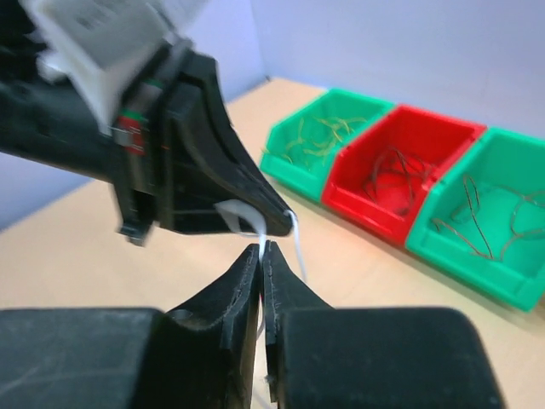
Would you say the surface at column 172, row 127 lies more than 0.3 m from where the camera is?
No.
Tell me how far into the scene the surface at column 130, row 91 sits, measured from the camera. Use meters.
~0.145 m.
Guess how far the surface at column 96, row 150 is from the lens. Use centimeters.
~16.6 cm.
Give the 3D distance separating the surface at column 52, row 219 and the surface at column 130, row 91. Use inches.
~20.7 in.
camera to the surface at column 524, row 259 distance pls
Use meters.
~0.343 m.
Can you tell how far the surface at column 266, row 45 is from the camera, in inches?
~31.5 in.
